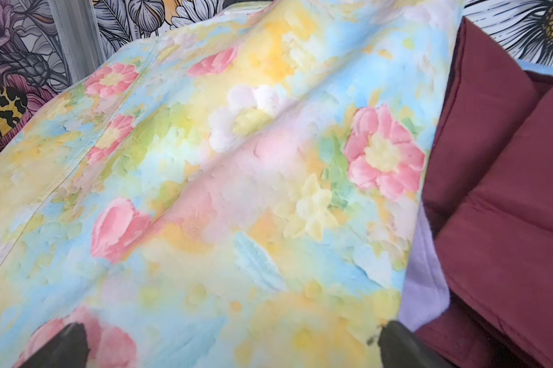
Suppose a robot must pull the cloth at pixel [422, 283], not push it, so it ends up further off-centre in the image. Which side of the cloth at pixel [422, 283] should the gripper hold, right or left? Right.
Splitting the image down the middle and listing items per half, on which half's list, left or right, does the cloth at pixel [422, 283] appear? Right.
